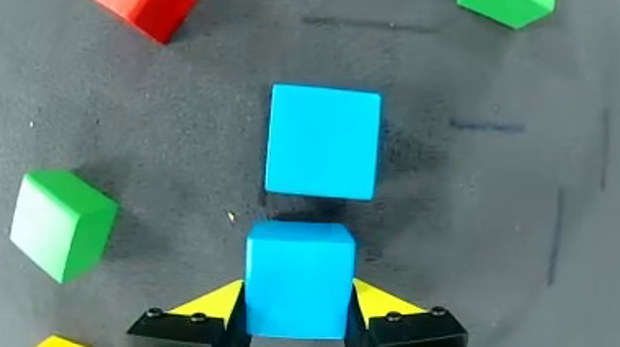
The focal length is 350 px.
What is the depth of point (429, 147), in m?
0.122
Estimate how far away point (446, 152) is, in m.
0.123
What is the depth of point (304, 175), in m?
0.093
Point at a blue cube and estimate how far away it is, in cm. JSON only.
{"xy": [297, 281], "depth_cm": 8.7}
